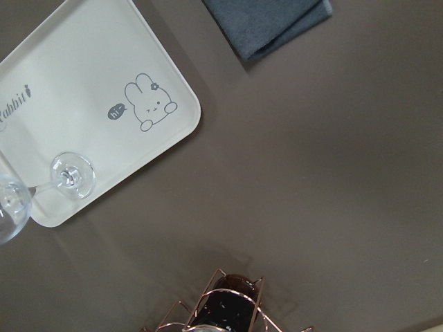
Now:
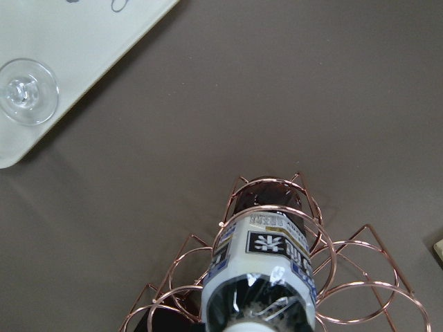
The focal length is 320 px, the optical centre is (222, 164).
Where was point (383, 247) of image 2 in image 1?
out of view
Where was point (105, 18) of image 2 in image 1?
[135, 134]
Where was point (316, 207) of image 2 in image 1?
[280, 298]
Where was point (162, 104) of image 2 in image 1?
[169, 200]
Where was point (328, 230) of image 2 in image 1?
[287, 318]
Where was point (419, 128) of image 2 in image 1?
[372, 256]
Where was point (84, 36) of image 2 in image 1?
[118, 144]
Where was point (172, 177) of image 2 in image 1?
[170, 254]
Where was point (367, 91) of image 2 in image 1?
[332, 220]
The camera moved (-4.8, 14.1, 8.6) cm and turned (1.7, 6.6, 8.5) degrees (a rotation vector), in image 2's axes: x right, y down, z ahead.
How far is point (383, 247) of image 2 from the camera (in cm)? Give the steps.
Same point in image 1: out of view, so can't triangulate
Depth by eye ≈ 36.2 cm
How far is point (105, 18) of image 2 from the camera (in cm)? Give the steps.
Same point in image 1: (135, 134)
Lens distortion: small
With the camera's turn undone = (135, 134) rotated by (-1.7, -6.6, -8.5) degrees = (91, 159)
Parallax in y = 159 - 18 = 141 px
Pixels from centre = 159 - 164 = -5 px
Depth = (focal length × move down - pixels from centre × move ahead) / parallax = (320 × 14.1 - (-5) × 8.6) / 141 = (4512 - (-43)) / 141 = 4555 / 141 = 32.3 cm
